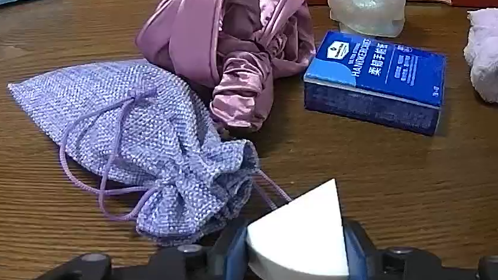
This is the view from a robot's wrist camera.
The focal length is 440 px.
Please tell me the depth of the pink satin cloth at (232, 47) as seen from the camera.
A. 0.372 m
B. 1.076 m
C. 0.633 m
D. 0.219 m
D
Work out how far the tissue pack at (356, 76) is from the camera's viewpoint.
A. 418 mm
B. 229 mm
B
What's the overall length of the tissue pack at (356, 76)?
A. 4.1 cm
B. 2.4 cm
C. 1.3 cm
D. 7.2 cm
D
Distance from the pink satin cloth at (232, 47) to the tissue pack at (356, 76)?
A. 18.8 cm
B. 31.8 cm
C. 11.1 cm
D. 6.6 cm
D
